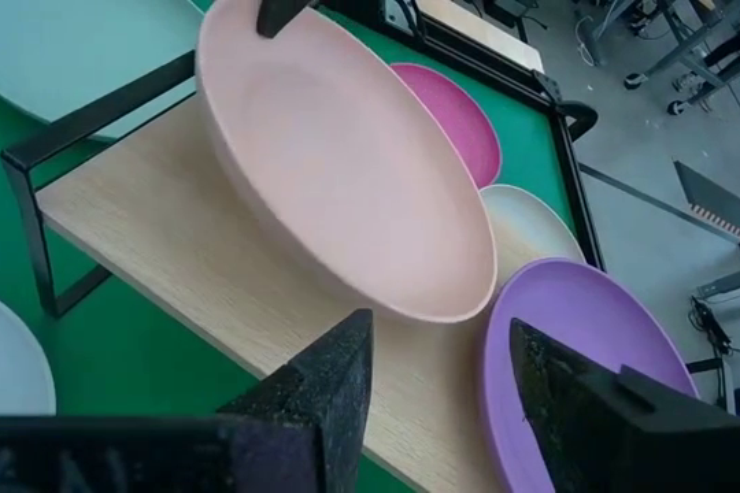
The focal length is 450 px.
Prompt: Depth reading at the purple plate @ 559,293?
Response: That's 307 millimetres.

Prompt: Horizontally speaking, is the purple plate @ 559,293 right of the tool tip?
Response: yep

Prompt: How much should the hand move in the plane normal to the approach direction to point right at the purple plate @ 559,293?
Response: It's 106 millimetres to the right and 81 millimetres down in the gripper's frame.

